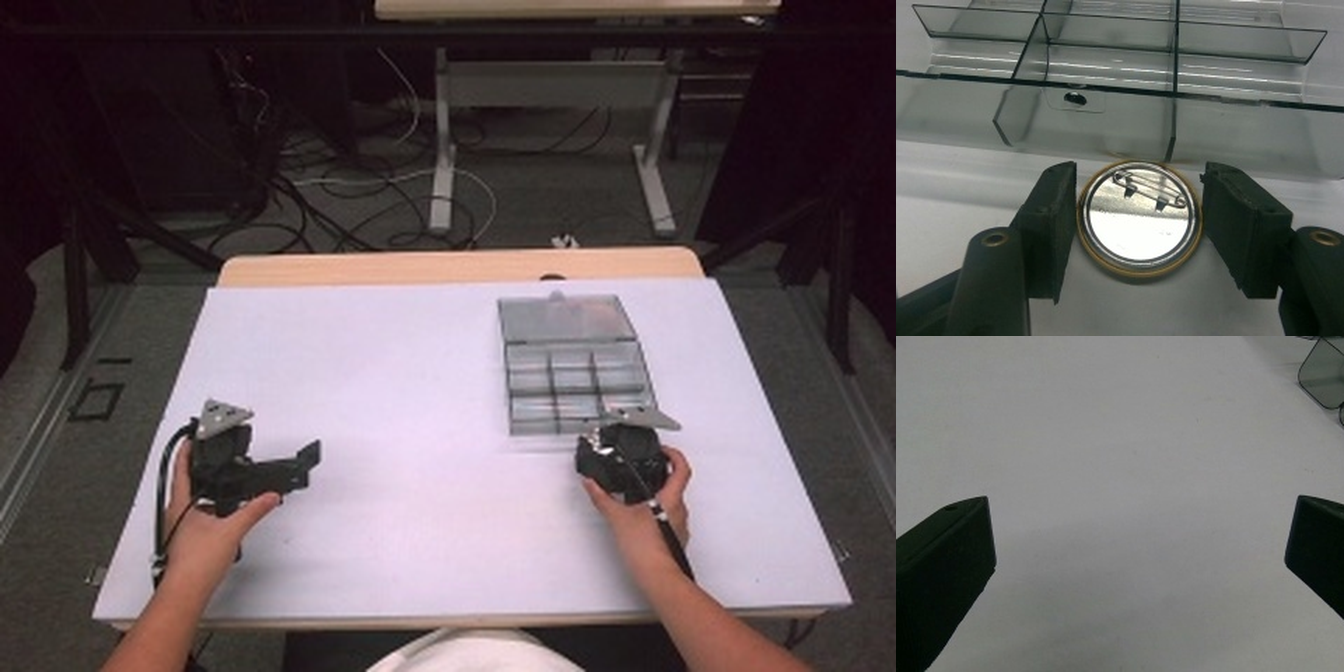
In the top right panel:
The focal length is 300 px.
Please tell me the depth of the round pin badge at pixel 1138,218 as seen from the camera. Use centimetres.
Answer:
9.3 centimetres
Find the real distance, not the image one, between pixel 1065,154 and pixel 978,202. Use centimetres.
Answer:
3.7 centimetres
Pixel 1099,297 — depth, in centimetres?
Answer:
9.6 centimetres
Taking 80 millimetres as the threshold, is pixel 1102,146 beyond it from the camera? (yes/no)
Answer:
yes
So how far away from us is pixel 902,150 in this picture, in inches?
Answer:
4.9 inches
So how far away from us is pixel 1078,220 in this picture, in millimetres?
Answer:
93 millimetres
